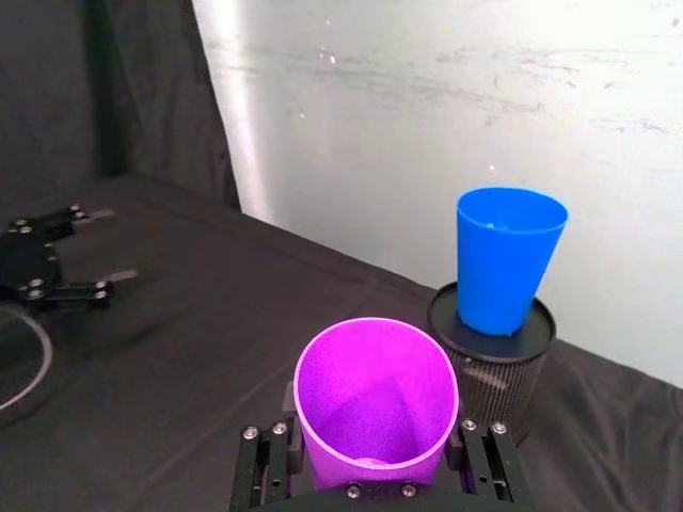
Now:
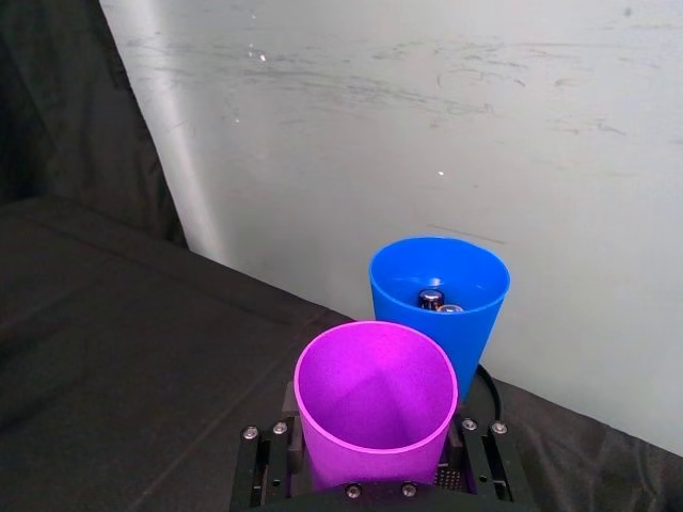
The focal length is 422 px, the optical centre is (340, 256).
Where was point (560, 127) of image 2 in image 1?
[607, 125]
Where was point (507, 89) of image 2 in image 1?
[559, 90]
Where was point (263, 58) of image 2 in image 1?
[332, 59]
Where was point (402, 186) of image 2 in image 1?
[454, 178]
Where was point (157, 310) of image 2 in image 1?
[244, 266]
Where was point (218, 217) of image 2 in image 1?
[274, 205]
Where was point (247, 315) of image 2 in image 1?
[322, 273]
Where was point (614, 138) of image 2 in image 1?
[658, 135]
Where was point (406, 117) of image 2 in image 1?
[462, 115]
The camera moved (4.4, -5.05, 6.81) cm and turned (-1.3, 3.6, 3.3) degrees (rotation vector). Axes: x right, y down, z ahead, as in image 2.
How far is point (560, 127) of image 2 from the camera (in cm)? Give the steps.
Match in image 1: (607, 125)
Lens distortion: small
Corrected for the turn = (607, 125) rotated by (1.3, -3.6, -3.3) degrees = (565, 105)
Disparity in y = 105 - 127 = -22 px
Pixels from centre = 105 - 256 = -151 px
Depth = (focal length × move down - pixels from centre × move ahead) / disparity = (422 × (-5.05) - (-151) × 6.81) / (-22) = (-2131.1 - (-1028.31)) / (-22) = -1102.79 / (-22) = 50.1 cm
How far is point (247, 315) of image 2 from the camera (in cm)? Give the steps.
Match in image 1: (322, 273)
Lens distortion: small
Corrected for the turn = (322, 273) rotated by (1.3, -3.6, -3.3) degrees = (296, 265)
Disparity in y = 265 - 315 = -50 px
Pixels from centre = 265 - 256 = 9 px
Depth = (focal length × move down - pixels from centre × move ahead) / disparity = (422 × (-5.05) - 9 × 6.81) / (-50) = (-2131.1 - 61.29) / (-50) = -2192.39 / (-50) = 43.8 cm
